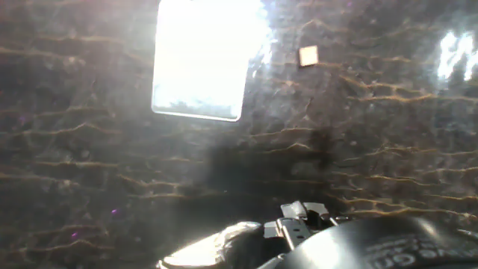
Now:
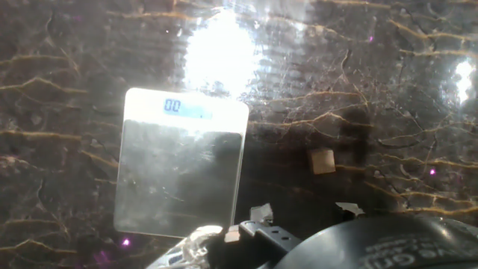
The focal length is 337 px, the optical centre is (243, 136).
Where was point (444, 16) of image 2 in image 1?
out of view
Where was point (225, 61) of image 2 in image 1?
[229, 15]
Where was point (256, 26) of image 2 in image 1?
out of view
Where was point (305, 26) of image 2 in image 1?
out of view
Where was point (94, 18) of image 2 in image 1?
out of view
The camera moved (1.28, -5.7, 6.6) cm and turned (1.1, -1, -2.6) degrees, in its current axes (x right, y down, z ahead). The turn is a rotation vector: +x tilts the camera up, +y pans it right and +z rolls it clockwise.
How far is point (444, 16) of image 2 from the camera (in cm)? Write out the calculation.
In image 1: out of view, so can't triangulate
Depth ≈ 30.1 cm
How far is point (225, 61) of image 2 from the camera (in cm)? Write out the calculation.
In image 1: (229, 15)
Lens distortion: small
Corrected for the turn = (229, 15) rotated by (-1.1, 1, 2.6) degrees = (240, 22)
Disparity in y = 22 - 61 = -39 px
Pixels from centre = 22 - 136 = -114 px
Depth = (focal length × move down - pixels from centre × move ahead) / disparity = (337 × (-5.7) - (-114) × 6.6) / (-39) = (-1920.9 - (-752.4)) / (-39) = -1168.5 / (-39) = 30.0 cm
